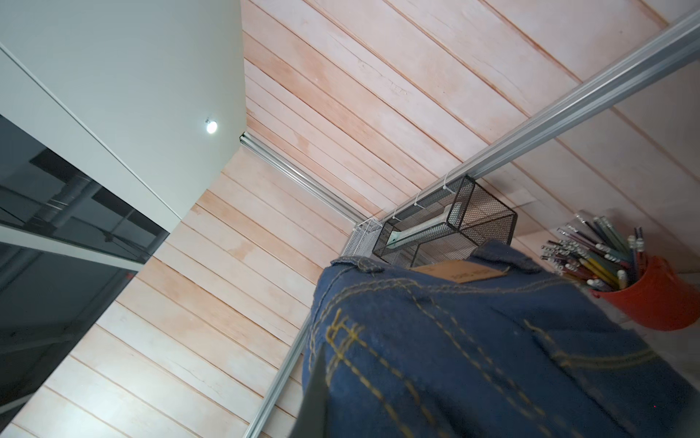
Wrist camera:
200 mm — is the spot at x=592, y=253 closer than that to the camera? no
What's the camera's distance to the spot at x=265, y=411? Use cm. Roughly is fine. Estimated at 67 cm.
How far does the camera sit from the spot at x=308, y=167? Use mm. It's roughly 842 mm from the lens.
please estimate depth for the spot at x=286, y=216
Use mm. I'd estimate 855 mm.
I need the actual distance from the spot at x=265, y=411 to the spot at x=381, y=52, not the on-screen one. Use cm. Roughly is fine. It's about 85 cm.
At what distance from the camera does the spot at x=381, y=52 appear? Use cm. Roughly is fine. Its depth is about 43 cm.
